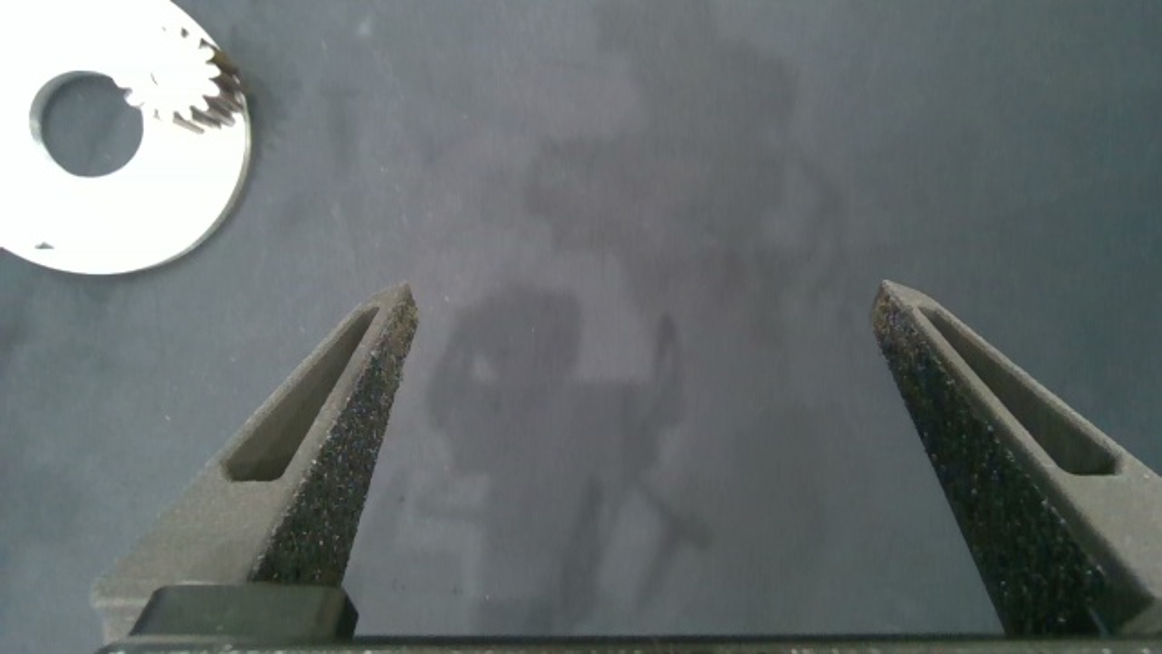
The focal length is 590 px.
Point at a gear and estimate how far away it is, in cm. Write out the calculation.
Location: (184, 88)
Endpoints: (164, 119), (208, 41)
Size in the image = √((208 − 164)² + (119 − 41)²) = 90 px
True size ≈ 3.9 cm
Depth = focal length × true size / size in the image = 590 × 3.9 / 90 = 25.6 cm
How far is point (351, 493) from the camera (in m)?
0.094
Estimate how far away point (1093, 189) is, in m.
0.336
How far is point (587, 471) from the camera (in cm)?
31.9
